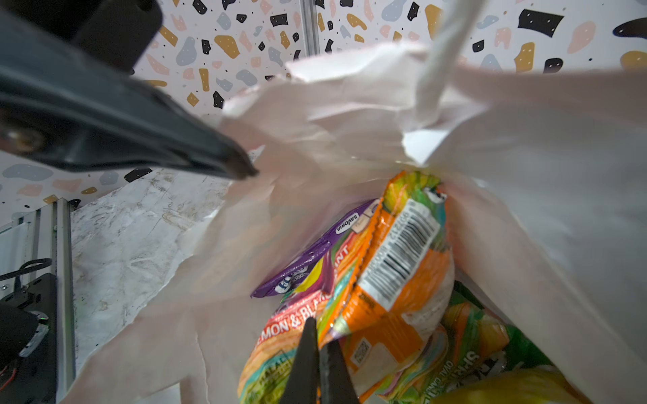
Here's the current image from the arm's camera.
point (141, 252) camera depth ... 0.388 meters
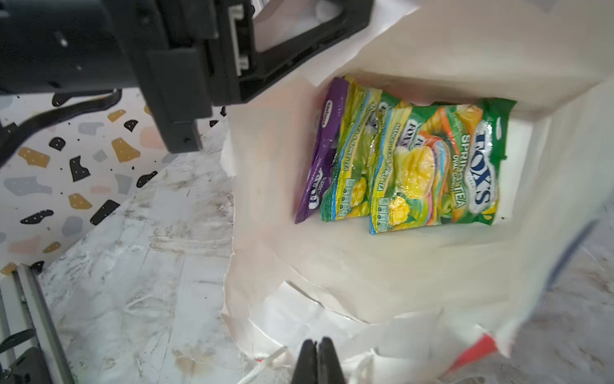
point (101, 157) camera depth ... 0.568 meters
